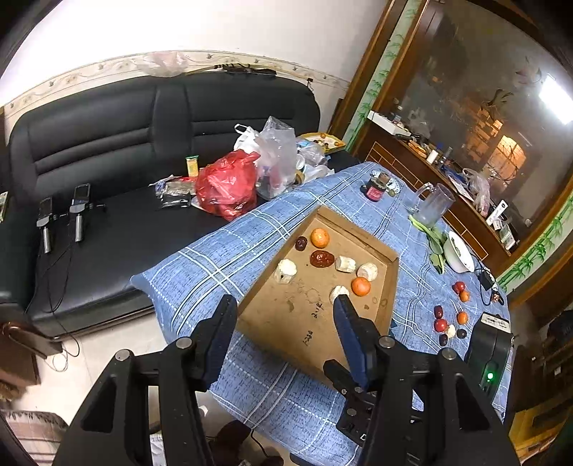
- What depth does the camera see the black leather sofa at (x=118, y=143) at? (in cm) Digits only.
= 66.7
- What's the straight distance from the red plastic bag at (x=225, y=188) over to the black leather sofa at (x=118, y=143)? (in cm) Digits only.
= 55.5
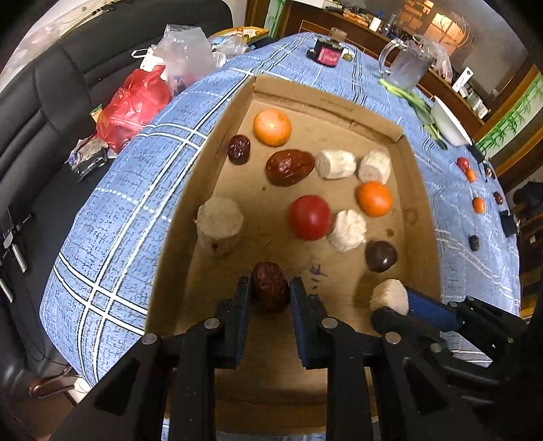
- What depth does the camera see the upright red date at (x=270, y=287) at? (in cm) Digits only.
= 11.3
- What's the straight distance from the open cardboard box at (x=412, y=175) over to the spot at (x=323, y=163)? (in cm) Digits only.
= 12.0
